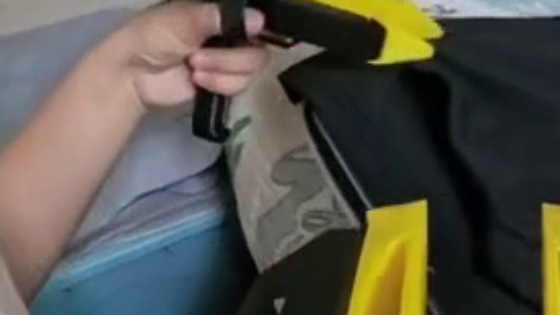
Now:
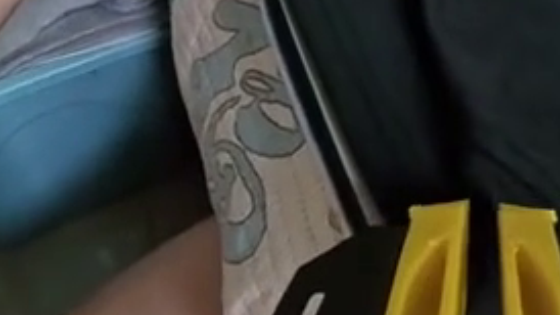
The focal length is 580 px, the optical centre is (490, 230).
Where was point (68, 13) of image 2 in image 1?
[142, 196]
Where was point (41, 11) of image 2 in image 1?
[122, 189]
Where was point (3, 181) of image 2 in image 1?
out of view
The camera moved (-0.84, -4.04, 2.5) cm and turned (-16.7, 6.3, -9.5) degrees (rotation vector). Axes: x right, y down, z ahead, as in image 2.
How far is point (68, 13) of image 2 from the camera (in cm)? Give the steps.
Match in image 1: (142, 196)
Lens distortion: too large to triangulate
Depth ≈ 36.6 cm
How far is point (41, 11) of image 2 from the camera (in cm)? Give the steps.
Match in image 1: (122, 189)
Lens distortion: too large to triangulate
Depth ≈ 34.8 cm
